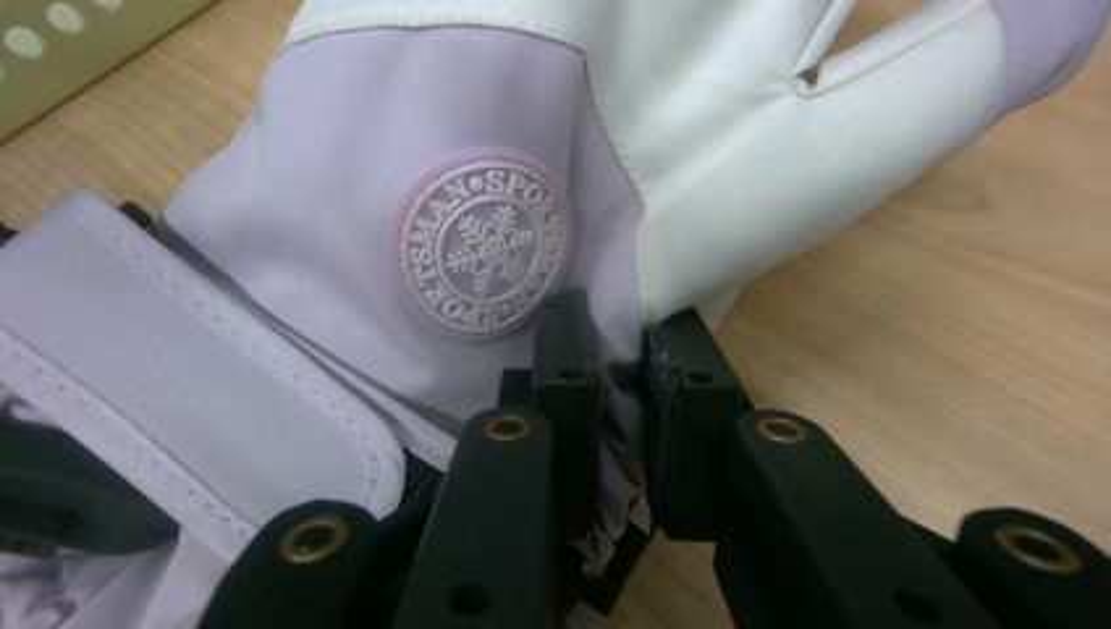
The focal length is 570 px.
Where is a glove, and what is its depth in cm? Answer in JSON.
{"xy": [491, 153], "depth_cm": 8.5}
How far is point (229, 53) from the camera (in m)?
0.208
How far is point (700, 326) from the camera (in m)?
0.094
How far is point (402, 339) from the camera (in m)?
0.090
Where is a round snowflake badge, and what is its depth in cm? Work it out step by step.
Pixel: (488, 216)
Opposite edges: (421, 305), (547, 179)
Apparent span = sqrt((547 - 421)^2 + (305 - 179)^2) = 178 px
True span: about 2.8 cm
Distance = focal length * true span / apparent span = 570 * 2.8 / 178 = 9.0 cm
